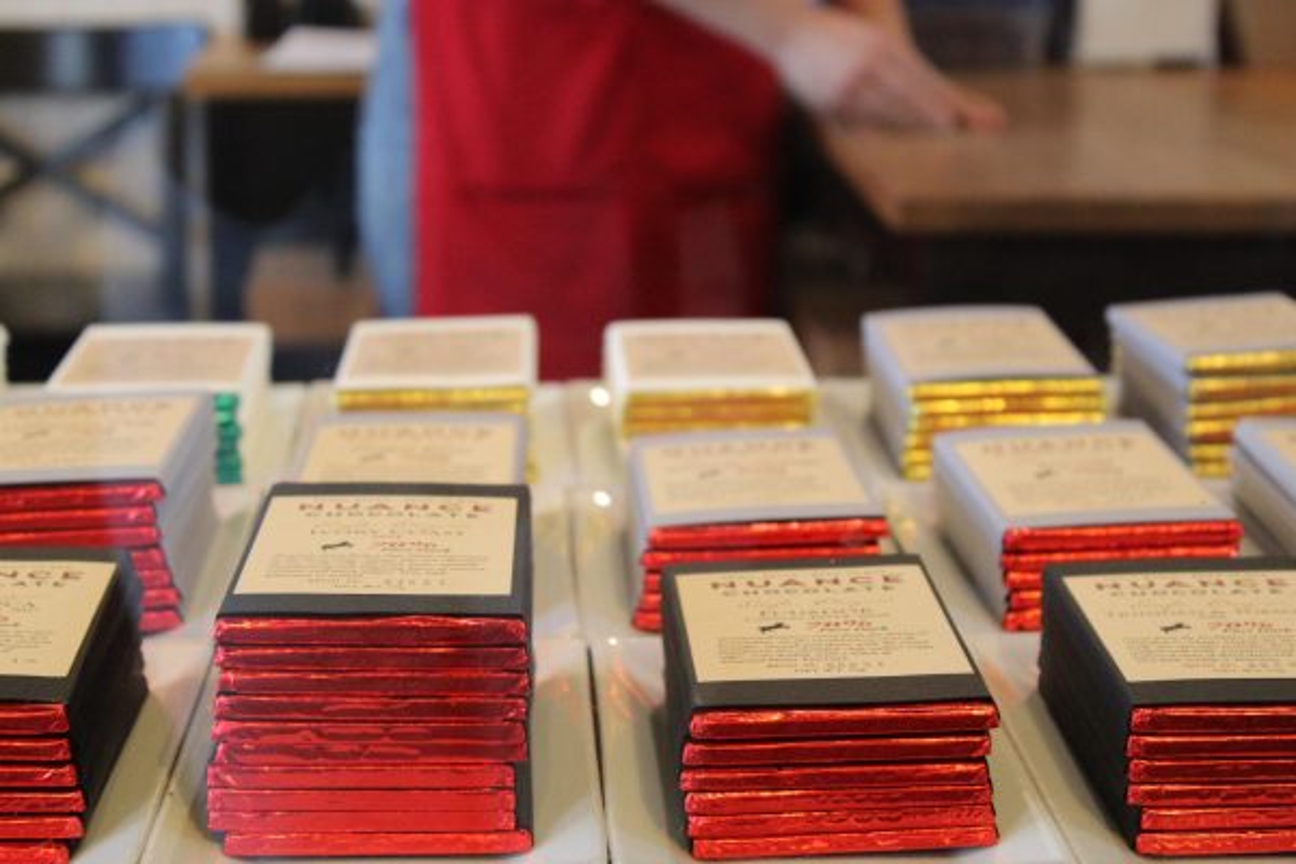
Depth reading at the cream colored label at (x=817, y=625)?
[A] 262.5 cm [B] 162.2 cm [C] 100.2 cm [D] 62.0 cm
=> [D] 62.0 cm
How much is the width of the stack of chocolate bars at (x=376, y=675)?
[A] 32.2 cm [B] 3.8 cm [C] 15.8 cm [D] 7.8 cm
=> [D] 7.8 cm
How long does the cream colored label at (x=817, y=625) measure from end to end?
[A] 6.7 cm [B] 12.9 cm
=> [A] 6.7 cm
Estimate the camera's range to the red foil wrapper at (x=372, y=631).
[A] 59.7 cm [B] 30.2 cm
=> [A] 59.7 cm
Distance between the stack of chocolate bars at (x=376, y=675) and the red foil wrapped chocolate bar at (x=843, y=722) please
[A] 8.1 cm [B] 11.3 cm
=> [B] 11.3 cm
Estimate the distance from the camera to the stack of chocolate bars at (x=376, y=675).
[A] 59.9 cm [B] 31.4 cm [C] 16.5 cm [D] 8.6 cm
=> [A] 59.9 cm
